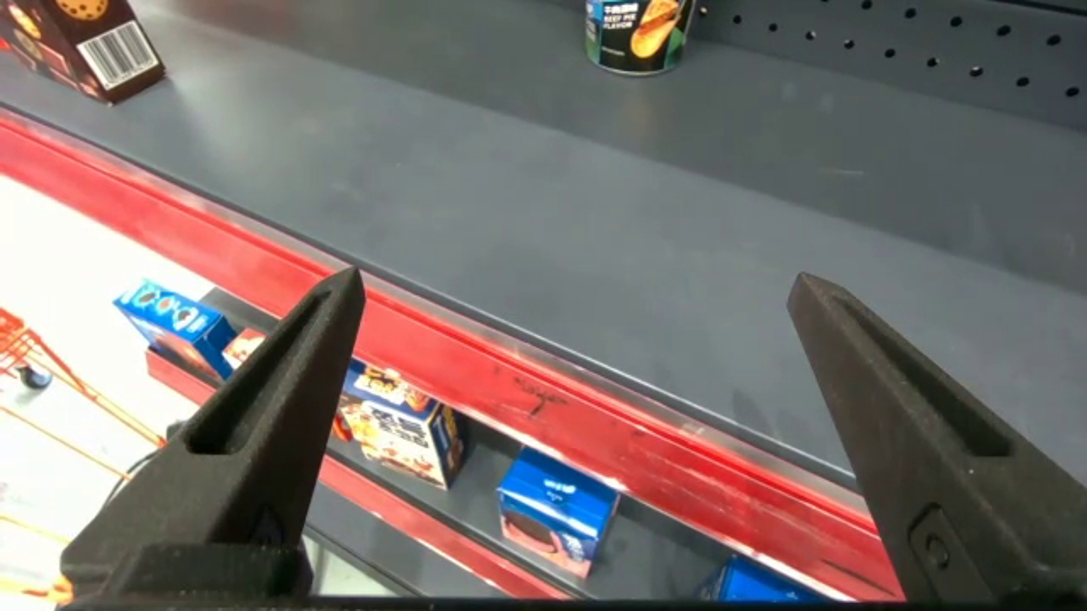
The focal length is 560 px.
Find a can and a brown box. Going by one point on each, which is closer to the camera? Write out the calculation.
Can: at (636, 28), depth ≈ 37.5 cm
Brown box: at (77, 39), depth ≈ 33.2 cm
Depths: 33.2 < 37.5
Closer to the camera: brown box
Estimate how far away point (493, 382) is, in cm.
27.5
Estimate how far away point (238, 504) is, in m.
0.069
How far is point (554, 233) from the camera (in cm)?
30.4
